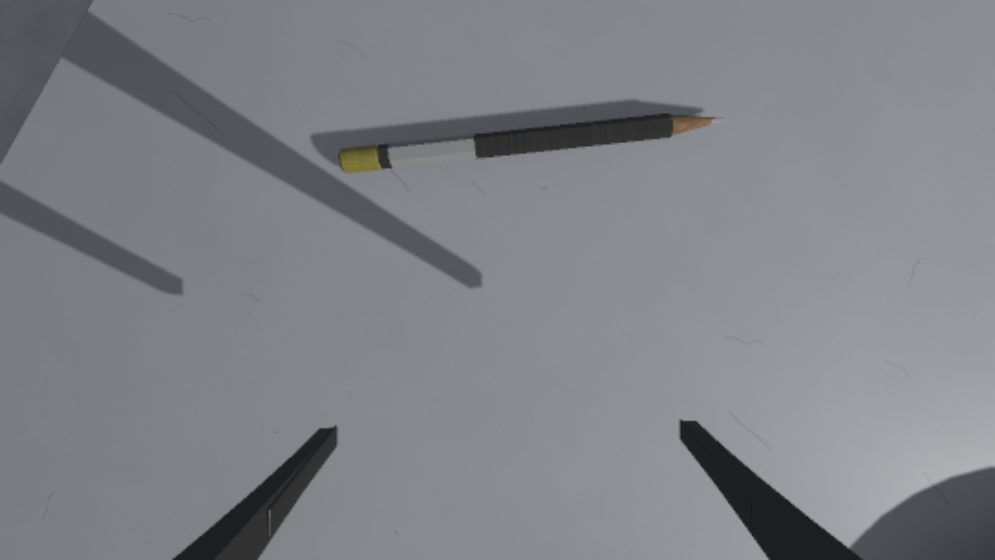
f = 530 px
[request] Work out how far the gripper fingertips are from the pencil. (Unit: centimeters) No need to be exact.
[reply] ~10 cm
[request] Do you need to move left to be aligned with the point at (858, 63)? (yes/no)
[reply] no
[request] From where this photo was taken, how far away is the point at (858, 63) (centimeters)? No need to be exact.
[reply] ~20 cm
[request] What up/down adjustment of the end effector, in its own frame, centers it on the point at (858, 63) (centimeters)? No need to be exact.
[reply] 12 cm up
